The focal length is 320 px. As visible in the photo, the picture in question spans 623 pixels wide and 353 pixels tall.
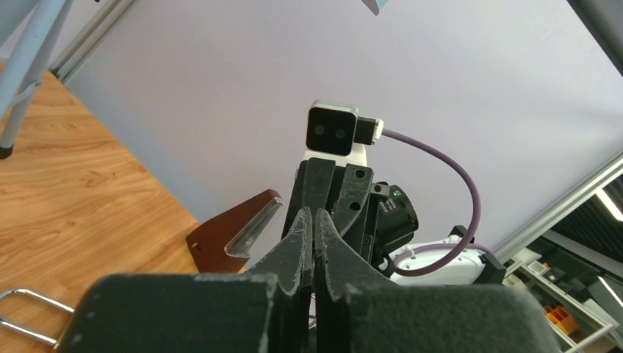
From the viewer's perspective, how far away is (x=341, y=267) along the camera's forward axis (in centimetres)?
8.3

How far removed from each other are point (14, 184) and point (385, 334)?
0.570 meters

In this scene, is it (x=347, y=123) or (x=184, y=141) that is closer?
(x=347, y=123)

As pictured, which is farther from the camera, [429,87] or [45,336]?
[429,87]

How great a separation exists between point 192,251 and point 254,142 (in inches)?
11.13

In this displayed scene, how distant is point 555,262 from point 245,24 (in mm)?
4612

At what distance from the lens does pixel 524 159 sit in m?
0.742

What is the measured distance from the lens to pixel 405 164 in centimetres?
74.9

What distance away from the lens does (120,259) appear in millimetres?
474

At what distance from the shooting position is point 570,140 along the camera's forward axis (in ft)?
2.397

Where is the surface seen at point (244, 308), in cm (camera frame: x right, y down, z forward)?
(-0.7, 1.3, 3.2)

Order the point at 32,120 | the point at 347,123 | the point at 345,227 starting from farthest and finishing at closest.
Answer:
the point at 32,120 > the point at 347,123 > the point at 345,227

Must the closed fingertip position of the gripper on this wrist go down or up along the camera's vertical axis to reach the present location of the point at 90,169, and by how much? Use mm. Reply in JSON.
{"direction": "up", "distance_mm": 35}

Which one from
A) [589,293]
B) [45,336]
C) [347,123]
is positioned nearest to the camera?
[347,123]

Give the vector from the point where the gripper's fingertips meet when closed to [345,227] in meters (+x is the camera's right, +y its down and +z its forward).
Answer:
(0.020, 0.014, 0.060)

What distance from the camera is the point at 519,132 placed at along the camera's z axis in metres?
0.731

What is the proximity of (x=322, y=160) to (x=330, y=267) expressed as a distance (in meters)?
0.178

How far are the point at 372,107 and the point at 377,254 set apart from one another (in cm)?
46.5

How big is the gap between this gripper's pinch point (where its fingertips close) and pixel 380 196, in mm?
126

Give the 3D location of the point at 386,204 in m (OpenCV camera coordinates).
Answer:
(0.071, 0.025, 0.325)

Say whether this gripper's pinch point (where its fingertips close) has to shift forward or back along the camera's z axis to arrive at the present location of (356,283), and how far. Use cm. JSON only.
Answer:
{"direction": "back", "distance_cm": 7.8}

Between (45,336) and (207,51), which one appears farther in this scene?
(207,51)

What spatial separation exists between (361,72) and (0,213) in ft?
2.148

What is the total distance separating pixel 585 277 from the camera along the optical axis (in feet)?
12.055

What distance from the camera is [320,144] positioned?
0.280 metres

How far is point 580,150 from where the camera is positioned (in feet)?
2.409

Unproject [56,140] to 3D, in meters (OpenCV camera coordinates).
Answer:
(-0.452, -0.068, 0.544)
